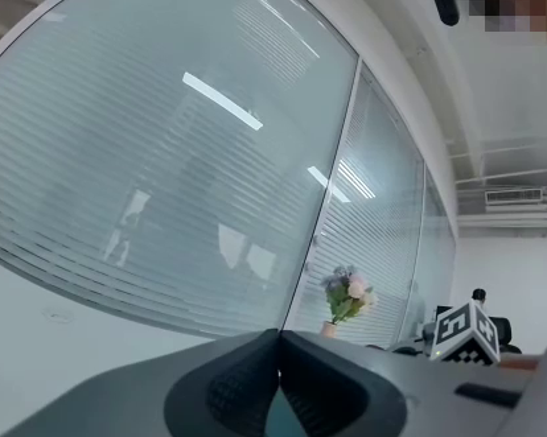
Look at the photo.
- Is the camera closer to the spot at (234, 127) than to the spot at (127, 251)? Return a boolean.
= False
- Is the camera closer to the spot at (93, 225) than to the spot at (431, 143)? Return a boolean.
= True
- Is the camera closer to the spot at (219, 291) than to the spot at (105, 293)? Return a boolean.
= False
